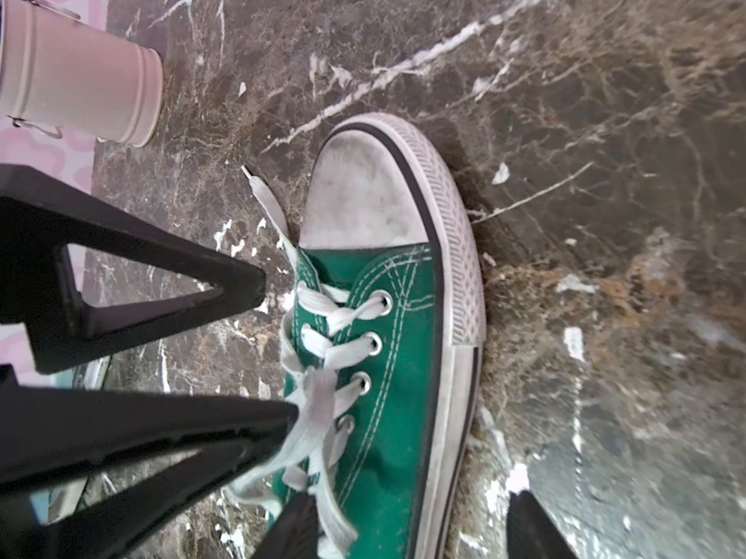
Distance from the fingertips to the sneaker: 83 mm.
